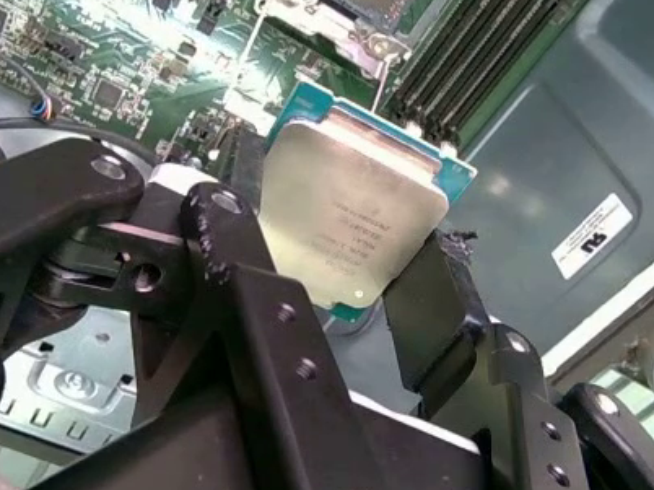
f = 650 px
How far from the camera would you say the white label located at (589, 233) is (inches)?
8.8
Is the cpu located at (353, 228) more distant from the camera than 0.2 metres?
no
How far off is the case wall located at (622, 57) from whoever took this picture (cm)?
25.3
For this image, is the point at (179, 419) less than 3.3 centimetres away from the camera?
no
